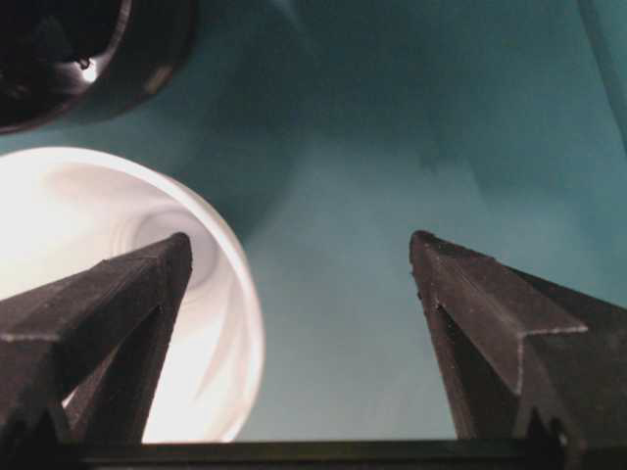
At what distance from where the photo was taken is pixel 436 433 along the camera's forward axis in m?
0.218

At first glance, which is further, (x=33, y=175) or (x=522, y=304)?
(x=33, y=175)

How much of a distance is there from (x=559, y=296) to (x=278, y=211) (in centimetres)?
11.9

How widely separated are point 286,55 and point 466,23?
55mm

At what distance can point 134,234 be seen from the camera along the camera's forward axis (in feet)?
0.684

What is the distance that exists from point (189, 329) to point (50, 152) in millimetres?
81

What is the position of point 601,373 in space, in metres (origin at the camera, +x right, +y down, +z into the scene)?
(0.035, 0.016, 0.077)

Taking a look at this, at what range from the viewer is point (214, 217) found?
0.450ft

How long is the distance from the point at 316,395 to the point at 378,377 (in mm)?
22

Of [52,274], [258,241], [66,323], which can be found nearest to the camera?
[66,323]

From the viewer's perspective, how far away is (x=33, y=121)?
0.475ft

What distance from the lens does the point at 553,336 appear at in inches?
3.32

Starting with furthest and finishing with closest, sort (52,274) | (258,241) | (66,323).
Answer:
(258,241) → (52,274) → (66,323)

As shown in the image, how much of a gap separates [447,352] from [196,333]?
0.092m

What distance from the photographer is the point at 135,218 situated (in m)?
0.206

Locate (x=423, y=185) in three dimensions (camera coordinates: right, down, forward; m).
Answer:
(0.036, -0.019, 0.200)

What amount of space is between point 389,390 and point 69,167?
0.416 feet

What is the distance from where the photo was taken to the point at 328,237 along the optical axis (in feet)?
0.676

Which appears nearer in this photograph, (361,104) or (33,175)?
(33,175)

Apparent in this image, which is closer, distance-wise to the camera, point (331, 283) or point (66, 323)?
point (66, 323)

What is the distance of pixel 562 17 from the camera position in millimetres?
187

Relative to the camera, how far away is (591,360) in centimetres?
7.9

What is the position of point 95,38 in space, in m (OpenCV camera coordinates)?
(-0.062, -0.059, 0.183)
